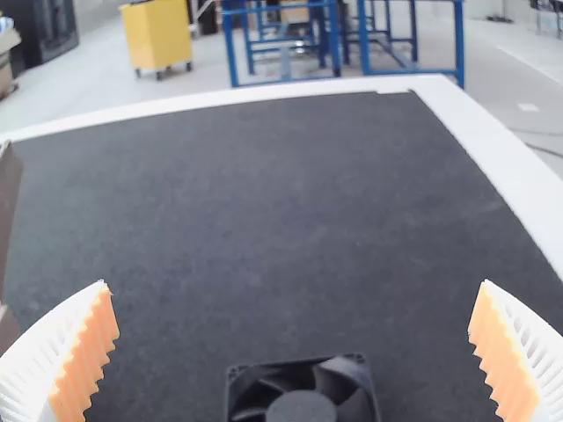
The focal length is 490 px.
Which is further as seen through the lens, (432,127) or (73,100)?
(73,100)

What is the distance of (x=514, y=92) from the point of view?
3189 millimetres

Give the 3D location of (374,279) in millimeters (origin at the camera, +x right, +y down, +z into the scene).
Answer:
(76, 51, 422)

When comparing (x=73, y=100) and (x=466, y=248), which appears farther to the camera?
(x=73, y=100)

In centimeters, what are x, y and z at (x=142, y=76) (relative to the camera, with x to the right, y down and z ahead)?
(-136.2, -135.9, 418.9)

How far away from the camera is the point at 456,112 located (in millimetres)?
795

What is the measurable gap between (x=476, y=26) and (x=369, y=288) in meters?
6.201

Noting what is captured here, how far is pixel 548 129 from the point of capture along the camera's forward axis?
101.05 inches

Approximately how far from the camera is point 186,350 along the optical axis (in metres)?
0.366

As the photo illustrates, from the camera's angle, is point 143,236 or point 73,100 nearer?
point 143,236

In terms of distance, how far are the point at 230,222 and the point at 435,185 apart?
9.76 inches

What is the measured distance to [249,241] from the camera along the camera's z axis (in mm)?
497

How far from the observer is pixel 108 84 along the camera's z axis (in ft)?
13.394

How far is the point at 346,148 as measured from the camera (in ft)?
2.244

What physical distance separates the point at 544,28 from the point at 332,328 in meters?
6.841

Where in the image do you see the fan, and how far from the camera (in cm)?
(303, 396), 28.2 cm

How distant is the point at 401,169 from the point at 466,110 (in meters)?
0.296

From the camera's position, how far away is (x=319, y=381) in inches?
11.56
